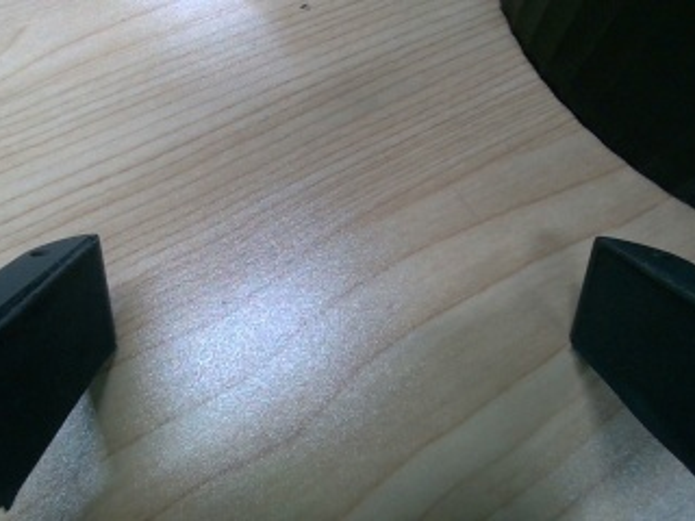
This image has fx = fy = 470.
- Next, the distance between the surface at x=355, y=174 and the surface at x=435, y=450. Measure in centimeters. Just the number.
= 6.2
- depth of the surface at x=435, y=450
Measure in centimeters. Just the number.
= 9.0
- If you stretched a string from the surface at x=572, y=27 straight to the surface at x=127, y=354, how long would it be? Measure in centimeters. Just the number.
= 12.3
